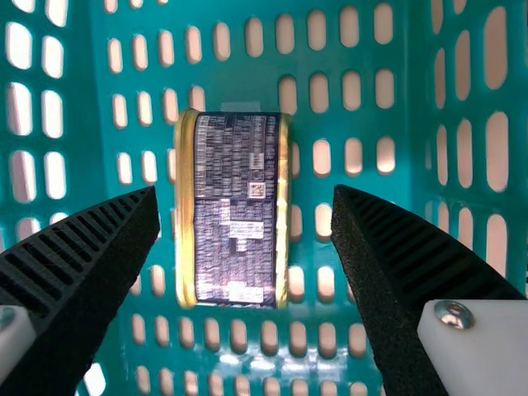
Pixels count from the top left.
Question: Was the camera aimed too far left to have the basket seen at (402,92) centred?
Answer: yes

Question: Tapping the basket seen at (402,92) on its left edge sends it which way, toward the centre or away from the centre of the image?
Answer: away from the centre

